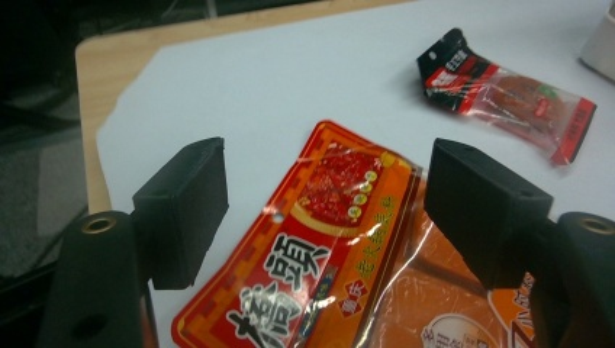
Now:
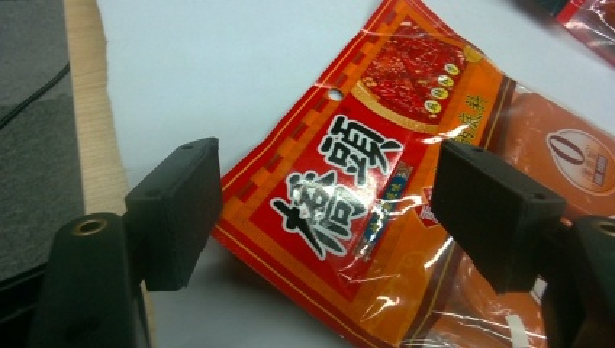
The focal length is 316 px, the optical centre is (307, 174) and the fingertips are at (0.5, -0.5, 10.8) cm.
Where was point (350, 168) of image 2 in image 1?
[288, 277]
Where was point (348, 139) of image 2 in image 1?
[287, 254]
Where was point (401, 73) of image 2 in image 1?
[329, 188]
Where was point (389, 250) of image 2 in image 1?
[317, 341]
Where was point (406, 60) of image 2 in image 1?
[333, 176]
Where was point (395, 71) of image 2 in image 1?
[324, 188]
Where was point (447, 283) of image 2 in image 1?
out of view
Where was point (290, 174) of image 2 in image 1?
[242, 290]
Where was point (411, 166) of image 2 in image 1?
[336, 266]
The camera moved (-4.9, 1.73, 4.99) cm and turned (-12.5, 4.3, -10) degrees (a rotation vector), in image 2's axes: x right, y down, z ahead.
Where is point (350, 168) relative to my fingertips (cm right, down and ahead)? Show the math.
In image 1: (288, 277)
Lens distortion: small
Without the rotation = (288, 277) rotated by (12.5, -4.3, 10) degrees = (254, 199)
Disparity in x = 254 - 350 = -96 px
Pixels from centre = 254 - 307 = -53 px
Depth = (focal length * move right - pixels from centre * move ahead) / disparity = (316 * (-4.9) - (-53) * 4.99) / (-96) = (-1548.4 - (-264.47)) / (-96) = -1283.93 / (-96) = 13.4 cm
Right of the camera = (x - centre x) * depth / focal length = (350 - 307) * 13.4 / 316 = 1.8 cm
Down from the camera = (y - centre y) * depth / focal length = (168 - 174) * 13.4 / 316 = -0.3 cm
Offset = (right, down, depth) - fingertips = (1.8, -0.3, 13.4) - (0.5, -0.5, 10.8) = (1.3, 0.2, 2.6) cm
Would closing now pinch that exact spot? no
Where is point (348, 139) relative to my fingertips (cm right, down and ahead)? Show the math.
In image 1: (287, 254)
Lens distortion: small
Without the rotation = (287, 254) rotated by (12.5, -4.3, 10) degrees = (257, 178)
Disparity in x = 257 - 348 = -91 px
Pixels from centre = 257 - 307 = -50 px
Depth = (focal length * move right - pixels from centre * move ahead) / disparity = (316 * (-4.9) - (-50) * 4.99) / (-91) = (-1548.4 - (-249.5)) / (-91) = -1298.9 / (-91) = 14.3 cm
Right of the camera = (x - centre x) * depth / focal length = (348 - 307) * 14.3 / 316 = 1.9 cm
Down from the camera = (y - centre y) * depth / focal length = (139 - 174) * 14.3 / 316 = -1.6 cm
Offset = (right, down, depth) - fingertips = (1.9, -1.6, 14.3) - (0.5, -0.5, 10.8) = (1.4, -1.1, 3.5) cm
Would closing now pinch that exact spot? no
